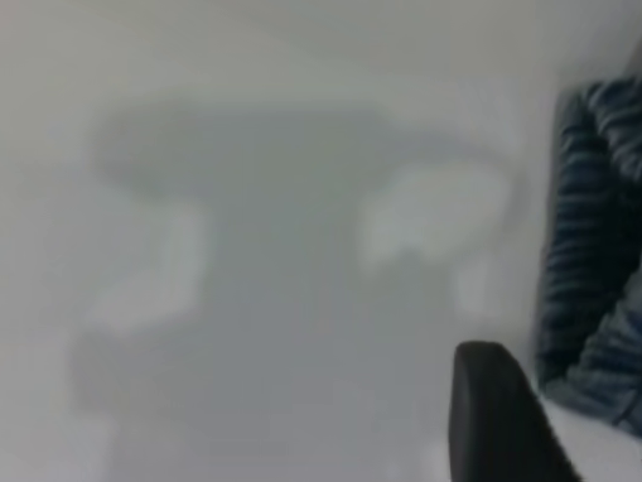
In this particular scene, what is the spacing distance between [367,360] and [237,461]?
0.178 ft

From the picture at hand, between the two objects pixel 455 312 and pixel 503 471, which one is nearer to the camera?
pixel 503 471

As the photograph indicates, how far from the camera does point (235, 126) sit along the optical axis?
252 millimetres

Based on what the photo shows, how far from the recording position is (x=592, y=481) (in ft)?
0.291

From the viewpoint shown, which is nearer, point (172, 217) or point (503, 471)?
point (503, 471)

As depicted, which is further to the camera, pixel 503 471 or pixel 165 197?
pixel 165 197

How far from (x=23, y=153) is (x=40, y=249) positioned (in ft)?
0.102

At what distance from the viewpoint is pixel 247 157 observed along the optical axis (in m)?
0.253

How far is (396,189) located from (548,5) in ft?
0.264

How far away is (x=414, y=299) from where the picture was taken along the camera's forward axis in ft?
0.858

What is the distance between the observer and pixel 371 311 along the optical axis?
0.260 meters

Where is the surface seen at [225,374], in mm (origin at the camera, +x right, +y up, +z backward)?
(-32, -44, -255)

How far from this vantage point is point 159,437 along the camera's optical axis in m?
0.253

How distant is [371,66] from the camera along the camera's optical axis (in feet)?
0.842

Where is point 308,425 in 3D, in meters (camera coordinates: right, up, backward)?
(-0.004, -0.062, -0.259)

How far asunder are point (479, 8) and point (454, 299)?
9.8 cm

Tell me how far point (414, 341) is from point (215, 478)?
8.0 centimetres

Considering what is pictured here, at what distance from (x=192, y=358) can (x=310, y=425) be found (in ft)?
0.149

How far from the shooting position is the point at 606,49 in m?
0.266

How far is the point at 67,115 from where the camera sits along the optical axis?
0.245m

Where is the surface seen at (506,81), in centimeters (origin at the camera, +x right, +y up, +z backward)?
(6.2, 5.4, -26.2)
